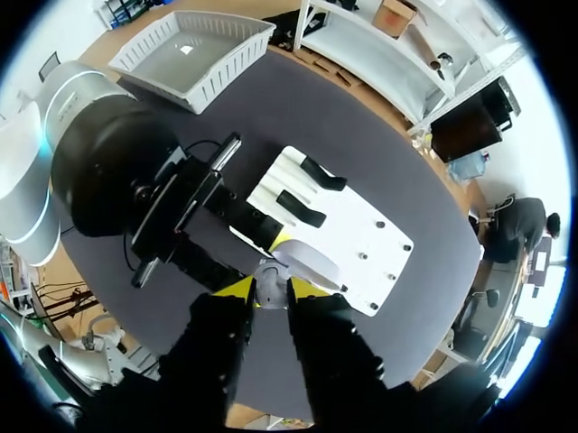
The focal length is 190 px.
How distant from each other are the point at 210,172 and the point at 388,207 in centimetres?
30.3

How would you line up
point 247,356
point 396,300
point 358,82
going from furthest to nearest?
point 358,82
point 396,300
point 247,356

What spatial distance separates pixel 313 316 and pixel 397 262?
29.8 centimetres

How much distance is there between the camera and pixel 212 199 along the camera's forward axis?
0.119m

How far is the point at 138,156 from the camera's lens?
0.214ft

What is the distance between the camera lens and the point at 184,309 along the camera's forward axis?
0.253m

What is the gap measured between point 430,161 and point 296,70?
146.6 centimetres

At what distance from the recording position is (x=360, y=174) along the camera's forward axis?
0.298 meters

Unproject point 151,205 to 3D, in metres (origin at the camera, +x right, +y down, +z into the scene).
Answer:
(-0.077, -0.003, 0.099)

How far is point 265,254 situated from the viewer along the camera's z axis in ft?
0.888

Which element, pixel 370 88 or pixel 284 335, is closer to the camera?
pixel 284 335

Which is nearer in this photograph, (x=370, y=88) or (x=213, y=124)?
(x=213, y=124)

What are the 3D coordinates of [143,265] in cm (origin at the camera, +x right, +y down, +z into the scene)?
(-9.3, 3.8, 10.4)

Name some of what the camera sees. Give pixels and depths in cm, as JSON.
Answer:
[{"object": "case", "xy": [304, 261], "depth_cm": 9.9}]

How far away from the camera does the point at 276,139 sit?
292 mm

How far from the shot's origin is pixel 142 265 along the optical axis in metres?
0.105

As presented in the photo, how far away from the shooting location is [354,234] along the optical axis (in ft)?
0.927

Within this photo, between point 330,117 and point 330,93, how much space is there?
6.3 cm
